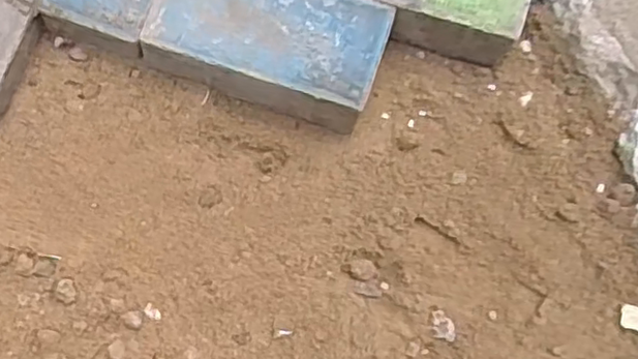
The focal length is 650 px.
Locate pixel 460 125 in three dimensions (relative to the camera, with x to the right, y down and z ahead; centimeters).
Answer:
(12.4, -4.7, 65.4)

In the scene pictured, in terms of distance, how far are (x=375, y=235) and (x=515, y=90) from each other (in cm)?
19.4

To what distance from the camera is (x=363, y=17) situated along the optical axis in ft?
2.003

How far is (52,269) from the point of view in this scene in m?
0.550

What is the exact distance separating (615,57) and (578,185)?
0.115 m

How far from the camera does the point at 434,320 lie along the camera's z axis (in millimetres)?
589

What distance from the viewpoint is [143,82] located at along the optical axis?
0.619 m

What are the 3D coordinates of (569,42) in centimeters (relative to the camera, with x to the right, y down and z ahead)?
(21.8, -12.1, 66.8)

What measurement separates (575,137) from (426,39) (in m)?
0.160

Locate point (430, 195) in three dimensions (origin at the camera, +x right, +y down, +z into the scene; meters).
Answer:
(0.096, 0.016, 0.632)

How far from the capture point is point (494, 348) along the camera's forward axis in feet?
1.959

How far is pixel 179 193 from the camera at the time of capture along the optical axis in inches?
23.40

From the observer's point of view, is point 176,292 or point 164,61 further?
point 164,61

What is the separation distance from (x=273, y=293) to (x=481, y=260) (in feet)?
0.622

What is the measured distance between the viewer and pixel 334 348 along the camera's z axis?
57.2 cm

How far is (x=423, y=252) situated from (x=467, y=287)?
4.8 cm

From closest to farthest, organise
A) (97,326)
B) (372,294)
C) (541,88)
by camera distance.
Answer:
(97,326) < (372,294) < (541,88)

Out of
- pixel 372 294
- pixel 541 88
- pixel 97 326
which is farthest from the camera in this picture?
pixel 541 88

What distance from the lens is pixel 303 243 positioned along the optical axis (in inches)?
23.43

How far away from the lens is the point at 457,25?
2.087ft

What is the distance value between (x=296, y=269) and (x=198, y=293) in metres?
0.090

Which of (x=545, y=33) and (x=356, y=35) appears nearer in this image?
(x=356, y=35)

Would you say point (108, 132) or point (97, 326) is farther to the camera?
point (108, 132)
